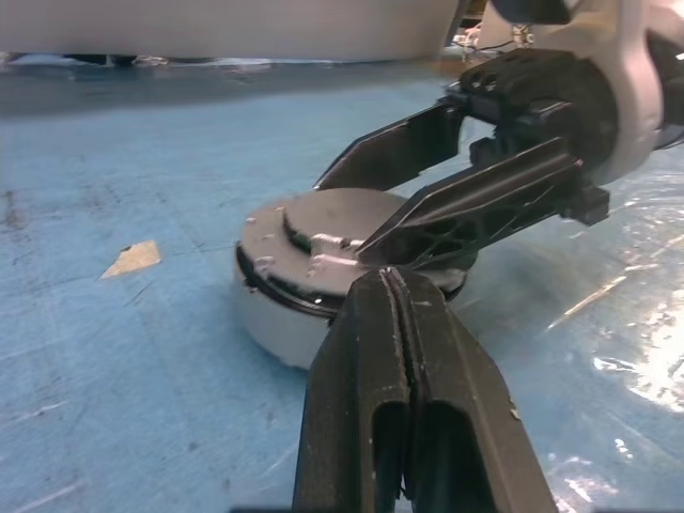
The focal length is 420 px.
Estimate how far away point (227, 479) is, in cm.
12.2
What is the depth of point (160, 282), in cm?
19.6
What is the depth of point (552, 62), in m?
0.150
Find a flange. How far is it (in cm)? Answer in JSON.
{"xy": [297, 266], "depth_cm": 14.3}
